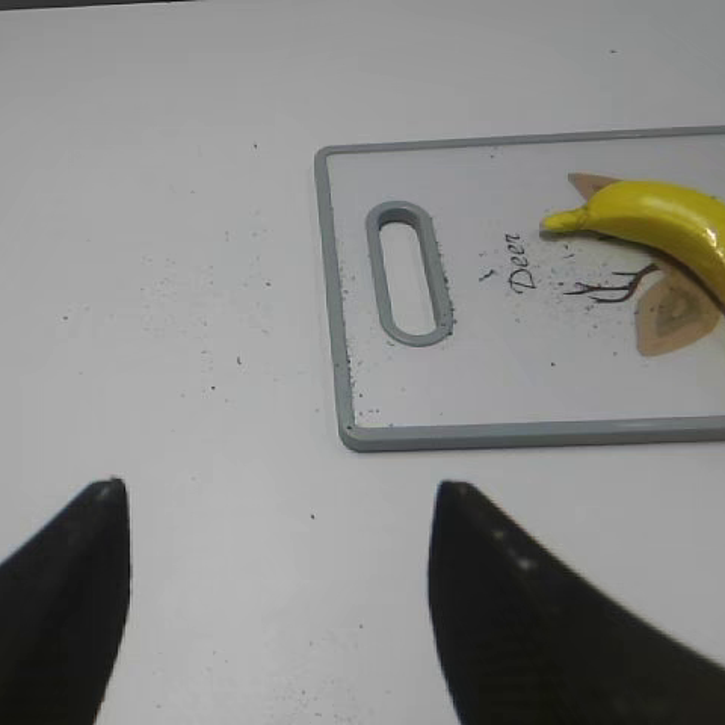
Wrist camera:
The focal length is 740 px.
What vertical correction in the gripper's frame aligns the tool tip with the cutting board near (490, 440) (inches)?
down by 4.0 in
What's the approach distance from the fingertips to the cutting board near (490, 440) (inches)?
8.9 in
